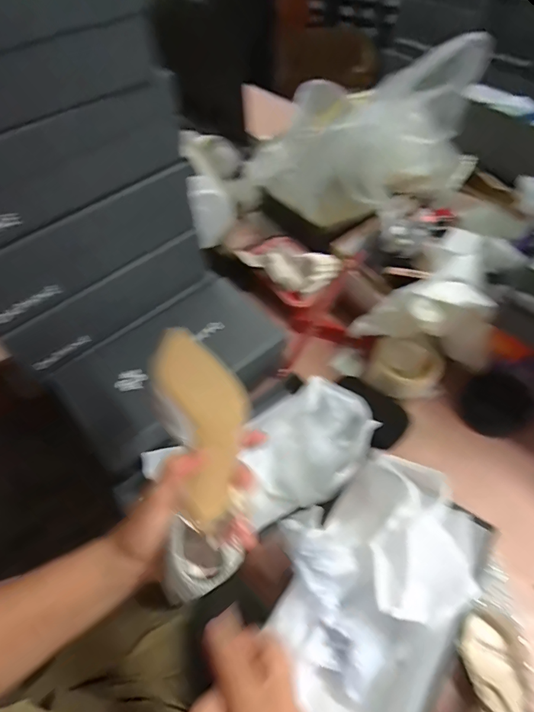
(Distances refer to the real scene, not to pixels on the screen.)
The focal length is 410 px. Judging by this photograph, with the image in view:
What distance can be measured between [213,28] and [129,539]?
0.993 metres

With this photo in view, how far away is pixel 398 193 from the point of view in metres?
0.725

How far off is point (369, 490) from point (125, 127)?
511 mm

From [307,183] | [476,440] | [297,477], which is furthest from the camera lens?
[307,183]

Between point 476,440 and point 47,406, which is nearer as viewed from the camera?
point 476,440

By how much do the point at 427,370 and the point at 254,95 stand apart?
0.723 metres

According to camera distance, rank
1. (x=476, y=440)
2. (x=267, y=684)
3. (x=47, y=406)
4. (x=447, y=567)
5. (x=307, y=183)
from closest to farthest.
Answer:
(x=267, y=684)
(x=447, y=567)
(x=476, y=440)
(x=307, y=183)
(x=47, y=406)

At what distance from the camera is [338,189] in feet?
2.427

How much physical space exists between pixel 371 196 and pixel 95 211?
0.500 m

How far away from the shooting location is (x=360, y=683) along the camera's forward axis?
1.341ft

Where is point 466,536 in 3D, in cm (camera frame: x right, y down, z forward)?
(21.3, 19.3, 43.6)

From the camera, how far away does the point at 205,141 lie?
88.0 cm

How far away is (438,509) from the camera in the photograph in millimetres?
445

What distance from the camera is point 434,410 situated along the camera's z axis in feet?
2.051

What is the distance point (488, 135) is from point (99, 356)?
2.576 feet

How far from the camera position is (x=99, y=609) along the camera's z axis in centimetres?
32.5

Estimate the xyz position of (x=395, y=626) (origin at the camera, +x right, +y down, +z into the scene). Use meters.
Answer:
(0.136, 0.285, 0.431)

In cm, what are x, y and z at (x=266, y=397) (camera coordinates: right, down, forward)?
(-0.1, 6.6, 64.5)

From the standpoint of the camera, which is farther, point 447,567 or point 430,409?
point 430,409

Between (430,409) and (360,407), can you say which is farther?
(430,409)

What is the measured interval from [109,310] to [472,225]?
2.087 feet

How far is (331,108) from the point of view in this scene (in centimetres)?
66.4

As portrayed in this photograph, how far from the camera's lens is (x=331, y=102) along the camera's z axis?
65.7cm
